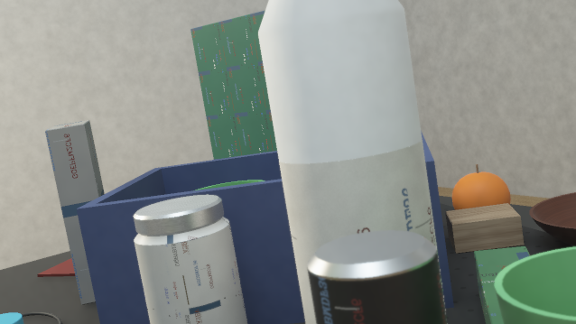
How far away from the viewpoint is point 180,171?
75.5 centimetres

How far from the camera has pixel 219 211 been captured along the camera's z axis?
1.650 feet

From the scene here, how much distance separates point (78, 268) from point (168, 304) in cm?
25.4

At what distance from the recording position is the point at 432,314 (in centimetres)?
26.2

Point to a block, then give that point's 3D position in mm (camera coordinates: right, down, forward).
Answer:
[484,228], at (193, 66, 670)

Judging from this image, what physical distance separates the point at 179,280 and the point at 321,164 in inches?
6.45

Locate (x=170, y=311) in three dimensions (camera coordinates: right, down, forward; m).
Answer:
(-0.085, 0.107, 0.488)

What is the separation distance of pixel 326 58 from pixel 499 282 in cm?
15.3

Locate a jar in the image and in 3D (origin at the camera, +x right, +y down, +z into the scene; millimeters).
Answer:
(191, 283), at (-68, 87, 484)

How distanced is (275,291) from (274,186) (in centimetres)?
8.8

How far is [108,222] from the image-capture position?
1.885 feet

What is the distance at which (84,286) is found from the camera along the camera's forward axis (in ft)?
2.32

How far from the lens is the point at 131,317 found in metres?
0.59

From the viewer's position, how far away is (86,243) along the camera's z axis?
580 mm

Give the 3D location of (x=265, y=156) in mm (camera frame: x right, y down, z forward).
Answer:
(-24, -6, 739)

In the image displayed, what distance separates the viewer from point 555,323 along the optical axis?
0.774ft
